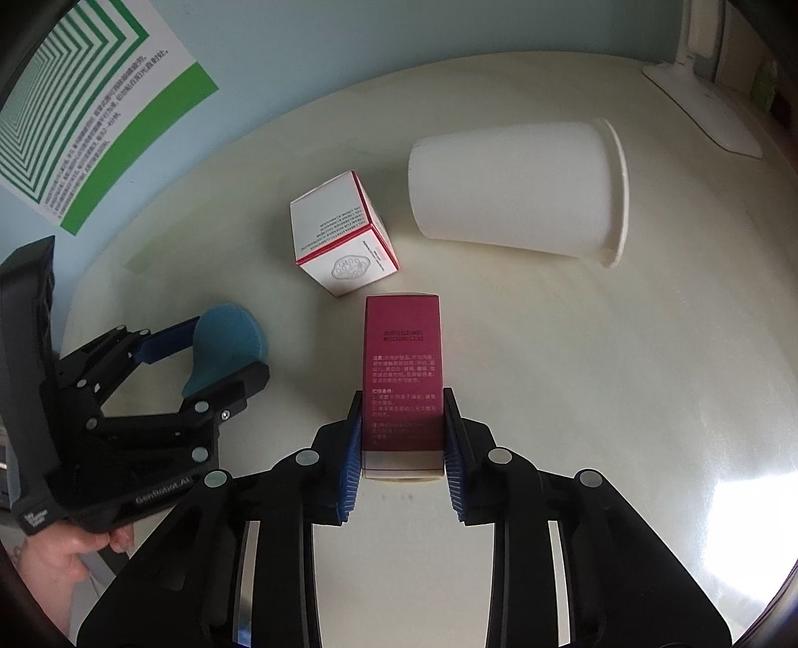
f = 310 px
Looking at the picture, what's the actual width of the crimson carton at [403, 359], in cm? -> Looks like 2.8 cm.
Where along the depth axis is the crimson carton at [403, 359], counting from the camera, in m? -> It's 0.108 m away.
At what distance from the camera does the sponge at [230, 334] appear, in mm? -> Depth: 161 mm.
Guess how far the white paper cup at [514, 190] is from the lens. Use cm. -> I'd say 10.2 cm.
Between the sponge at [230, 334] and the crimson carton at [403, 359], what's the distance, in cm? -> Best guess: 11.6 cm.
